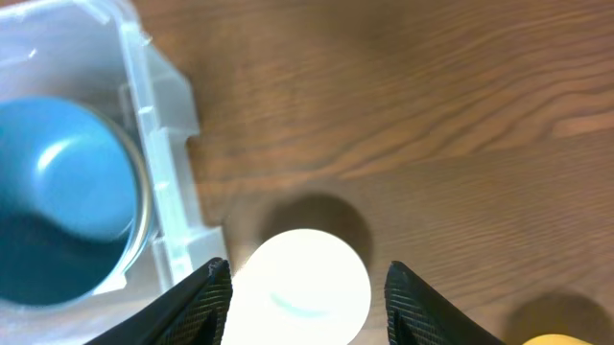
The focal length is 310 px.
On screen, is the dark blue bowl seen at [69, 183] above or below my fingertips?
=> above
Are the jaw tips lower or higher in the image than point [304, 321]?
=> higher
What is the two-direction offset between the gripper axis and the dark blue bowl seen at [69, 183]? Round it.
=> left: 23 centimetres, then down: 6 centimetres
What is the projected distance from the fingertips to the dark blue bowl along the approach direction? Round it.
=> 20 centimetres
